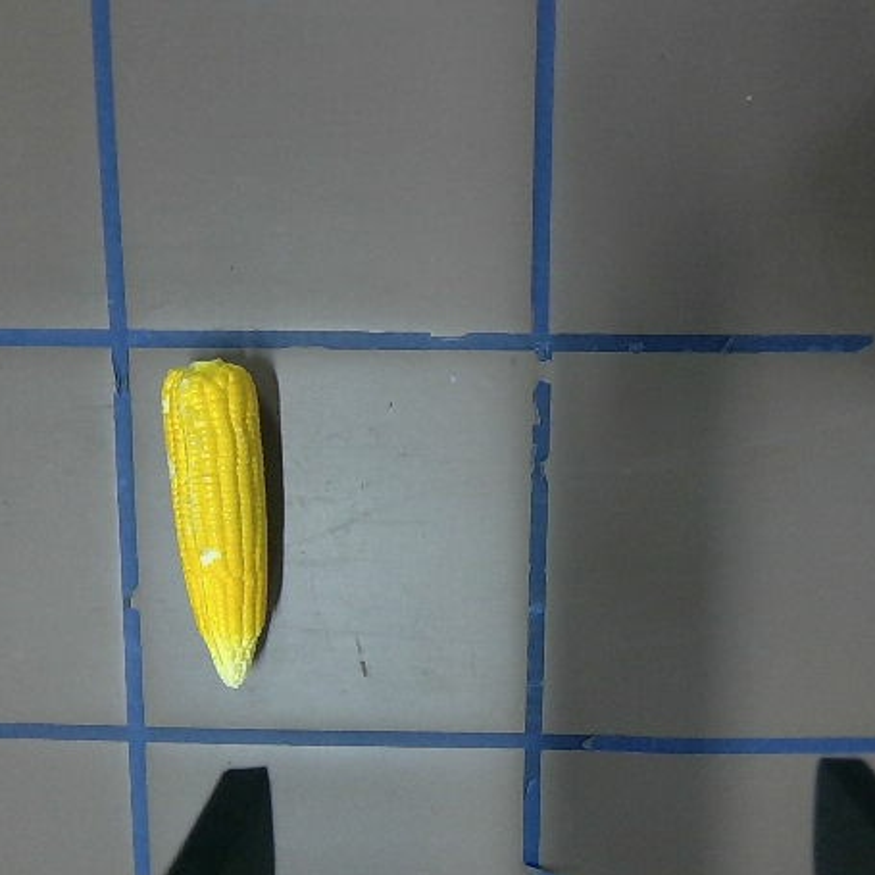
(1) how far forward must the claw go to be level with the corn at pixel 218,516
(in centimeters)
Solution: roughly 31.8 centimeters
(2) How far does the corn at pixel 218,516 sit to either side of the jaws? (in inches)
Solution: 5.7 inches to the left
